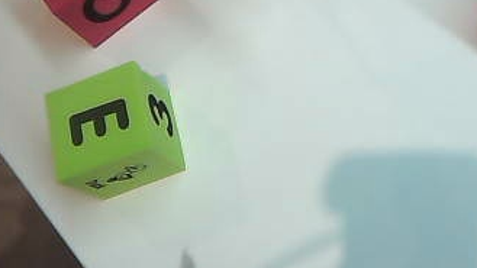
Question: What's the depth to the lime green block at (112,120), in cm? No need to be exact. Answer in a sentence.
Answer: The camera is 33 centimetres from the lime green block at (112,120).

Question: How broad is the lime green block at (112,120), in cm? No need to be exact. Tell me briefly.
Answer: Maybe 7 centimetres.

